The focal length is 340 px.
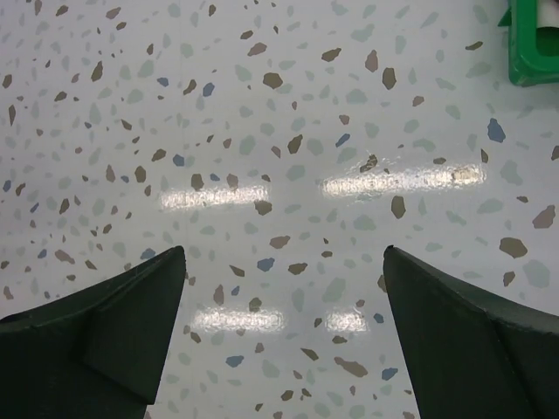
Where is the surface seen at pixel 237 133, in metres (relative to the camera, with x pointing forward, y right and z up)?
(0.351, -0.050, 0.083)

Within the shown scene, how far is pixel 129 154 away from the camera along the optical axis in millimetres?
384

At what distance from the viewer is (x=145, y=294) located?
10.8 cm

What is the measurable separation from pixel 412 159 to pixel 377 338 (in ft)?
0.538

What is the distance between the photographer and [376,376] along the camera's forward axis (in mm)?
308

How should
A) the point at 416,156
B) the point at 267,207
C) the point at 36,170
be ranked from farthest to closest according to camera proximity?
the point at 36,170 → the point at 267,207 → the point at 416,156

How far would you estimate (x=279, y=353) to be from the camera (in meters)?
0.331

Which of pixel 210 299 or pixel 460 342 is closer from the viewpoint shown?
pixel 460 342

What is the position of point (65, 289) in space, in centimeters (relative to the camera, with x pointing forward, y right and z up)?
(40.0, -26.0, -8.8)

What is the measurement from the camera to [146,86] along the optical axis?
1.252 feet

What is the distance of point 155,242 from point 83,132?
0.164 meters

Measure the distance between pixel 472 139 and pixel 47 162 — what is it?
1.534ft

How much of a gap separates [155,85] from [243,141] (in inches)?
4.97

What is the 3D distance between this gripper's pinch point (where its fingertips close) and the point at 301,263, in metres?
0.183

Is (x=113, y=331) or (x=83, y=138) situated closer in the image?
(x=113, y=331)

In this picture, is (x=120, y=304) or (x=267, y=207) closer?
(x=120, y=304)

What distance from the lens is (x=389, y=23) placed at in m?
0.317

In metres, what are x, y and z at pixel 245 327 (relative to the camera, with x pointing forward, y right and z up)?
(0.341, -0.040, -0.112)

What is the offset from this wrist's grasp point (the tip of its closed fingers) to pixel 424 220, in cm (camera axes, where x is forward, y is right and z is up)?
(15.3, 12.4, 1.3)

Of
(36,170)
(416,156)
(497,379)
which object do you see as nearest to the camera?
(497,379)

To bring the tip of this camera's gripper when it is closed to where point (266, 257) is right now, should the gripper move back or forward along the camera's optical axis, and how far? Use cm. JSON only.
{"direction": "forward", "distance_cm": 18.9}

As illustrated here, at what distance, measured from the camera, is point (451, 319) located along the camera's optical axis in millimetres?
89

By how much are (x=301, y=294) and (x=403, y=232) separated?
0.110 meters

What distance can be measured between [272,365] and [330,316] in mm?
76

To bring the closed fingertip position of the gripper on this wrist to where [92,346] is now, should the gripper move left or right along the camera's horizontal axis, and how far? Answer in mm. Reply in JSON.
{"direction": "left", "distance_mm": 44}

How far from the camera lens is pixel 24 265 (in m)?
0.417

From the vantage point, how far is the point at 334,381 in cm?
31.7
